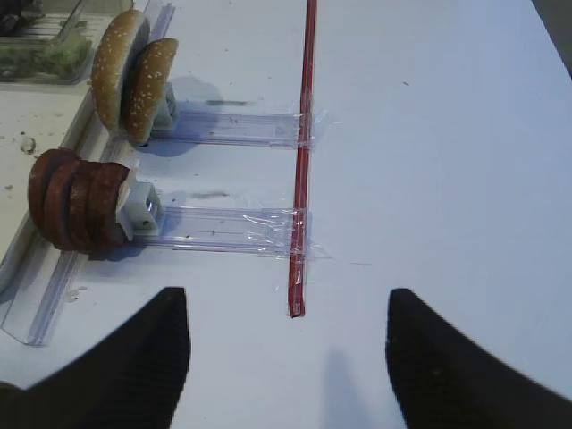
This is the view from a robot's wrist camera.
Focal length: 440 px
How far does the TCP still need to travel forward to reach the level of the patties? [millimeters] Roughly is fine.
=> 162
Am I, at my fingertips, closer than 400 millimetres to the red strip?
=> yes
Sideways move to line up with the patties, please. [millimeters] Roughly is fine. Count right as positive.
=> -134
